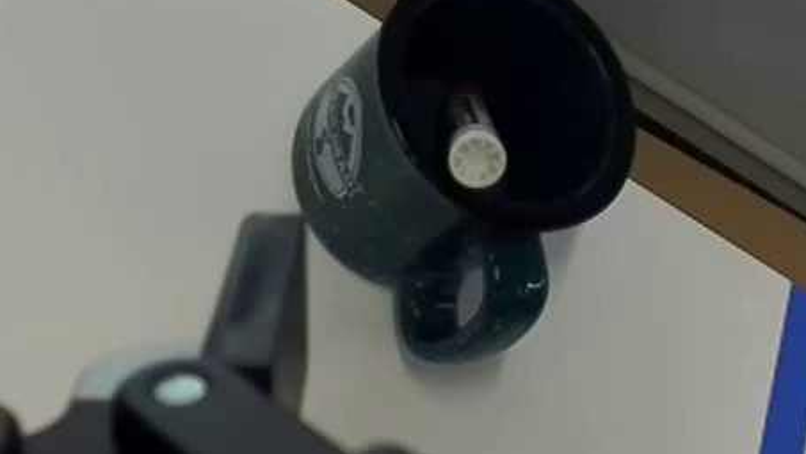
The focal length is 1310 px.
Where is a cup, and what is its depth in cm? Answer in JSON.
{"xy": [463, 132], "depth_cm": 42.2}
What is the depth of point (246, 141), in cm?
50.2
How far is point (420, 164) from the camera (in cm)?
42.7
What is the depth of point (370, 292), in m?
0.502
